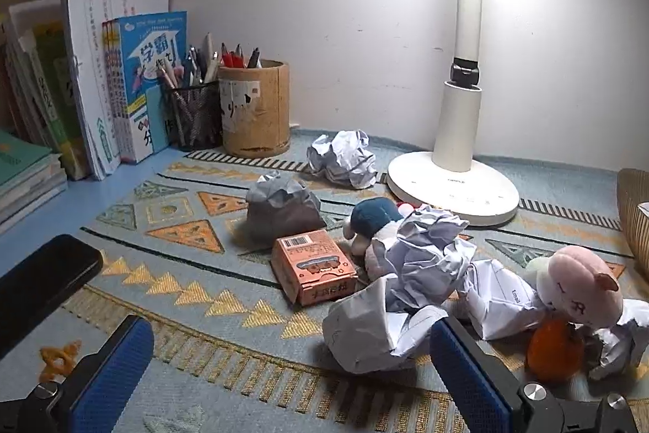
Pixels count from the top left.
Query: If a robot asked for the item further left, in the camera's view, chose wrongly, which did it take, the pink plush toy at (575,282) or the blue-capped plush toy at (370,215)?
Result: The pink plush toy.
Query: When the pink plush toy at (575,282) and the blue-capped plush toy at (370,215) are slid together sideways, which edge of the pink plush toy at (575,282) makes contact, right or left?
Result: Left.
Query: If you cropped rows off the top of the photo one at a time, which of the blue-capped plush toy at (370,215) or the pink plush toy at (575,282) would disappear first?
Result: The blue-capped plush toy.
